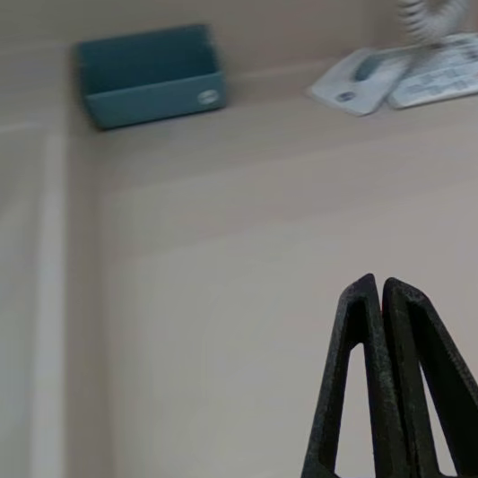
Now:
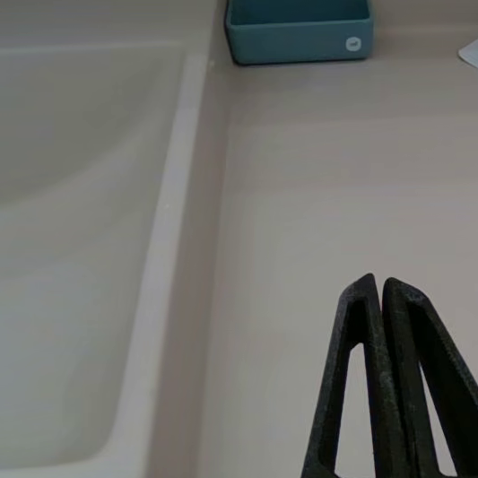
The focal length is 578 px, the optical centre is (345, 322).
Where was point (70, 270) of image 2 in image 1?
out of view
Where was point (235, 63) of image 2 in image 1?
[96, 129]
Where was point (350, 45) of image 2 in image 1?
[205, 98]
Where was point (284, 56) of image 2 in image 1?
[144, 115]
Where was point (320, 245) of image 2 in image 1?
[204, 298]
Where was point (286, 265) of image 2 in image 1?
[175, 323]
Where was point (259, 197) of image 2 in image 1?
[140, 261]
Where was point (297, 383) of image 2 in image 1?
[200, 434]
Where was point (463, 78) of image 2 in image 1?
[316, 115]
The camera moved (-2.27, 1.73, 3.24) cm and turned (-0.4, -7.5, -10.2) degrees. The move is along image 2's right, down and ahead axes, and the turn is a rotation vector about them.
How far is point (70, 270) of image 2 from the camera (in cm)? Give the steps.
In image 1: out of view, so can't triangulate
Estimated depth ≈ 39.5 cm
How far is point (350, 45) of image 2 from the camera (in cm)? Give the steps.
In image 1: (205, 98)
Lens distortion: small
Corrected for the turn = (205, 98) rotated by (0.4, 7.5, 10.2) degrees = (324, 83)
Parallax in y = 83 − 45 = 38 px
Pixels from centre = 83 − 322 = -239 px
Depth = (focal length × move down − pixels from centre × move ahead) ÷ parallax = (578 × 1.73 − (-239) × 3.24) ÷ 38 = (999.94 − (-774.36)) ÷ 38 = 1774.3 ÷ 38 = 46.7 cm
